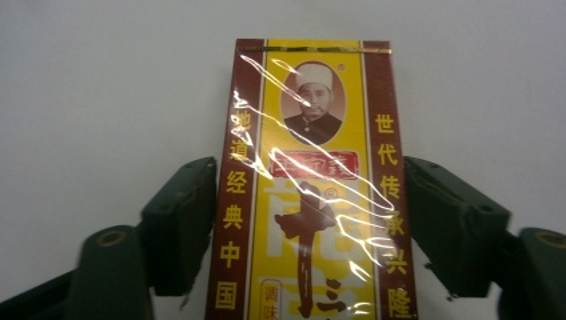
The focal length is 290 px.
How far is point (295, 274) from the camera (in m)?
0.07
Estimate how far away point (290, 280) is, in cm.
7.2
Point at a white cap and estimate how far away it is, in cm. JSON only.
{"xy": [313, 72], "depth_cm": 9.0}
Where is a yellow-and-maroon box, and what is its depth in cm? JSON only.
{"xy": [313, 260], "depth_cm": 7.3}
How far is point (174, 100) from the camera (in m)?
0.13
